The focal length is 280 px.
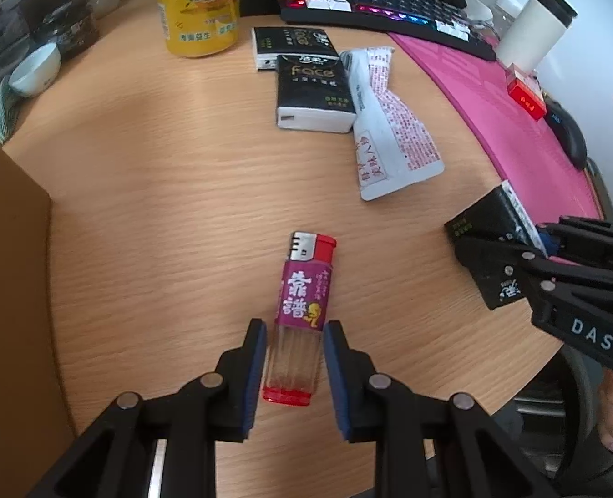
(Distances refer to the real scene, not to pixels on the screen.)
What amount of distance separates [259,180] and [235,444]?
13.3cm

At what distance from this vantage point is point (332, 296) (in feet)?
0.428

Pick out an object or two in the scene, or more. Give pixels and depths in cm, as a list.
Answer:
- white wrapper [387, 127]: 13.3 cm
- desk [169, 200]: 13.3 cm

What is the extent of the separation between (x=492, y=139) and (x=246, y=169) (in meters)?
0.203

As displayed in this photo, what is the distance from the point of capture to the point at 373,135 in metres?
0.135

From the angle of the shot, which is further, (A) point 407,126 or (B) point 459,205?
(B) point 459,205

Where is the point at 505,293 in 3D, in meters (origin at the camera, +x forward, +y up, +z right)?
(0.122, -0.024, 0.108)

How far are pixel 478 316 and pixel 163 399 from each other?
0.161m

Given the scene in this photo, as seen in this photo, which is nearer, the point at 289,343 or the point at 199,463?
the point at 199,463

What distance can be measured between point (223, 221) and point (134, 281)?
2.14 inches

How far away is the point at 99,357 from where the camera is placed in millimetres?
103

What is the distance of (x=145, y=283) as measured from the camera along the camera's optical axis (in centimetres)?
11.8

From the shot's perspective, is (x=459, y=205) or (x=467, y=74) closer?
(x=459, y=205)

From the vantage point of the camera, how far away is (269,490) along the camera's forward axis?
9.7 centimetres

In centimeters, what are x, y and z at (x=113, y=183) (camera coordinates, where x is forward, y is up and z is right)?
(13.1, 3.8, -11.1)

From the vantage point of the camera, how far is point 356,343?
0.411 feet

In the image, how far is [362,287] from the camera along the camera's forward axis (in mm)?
134

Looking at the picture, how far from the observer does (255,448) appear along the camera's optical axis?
10.4cm
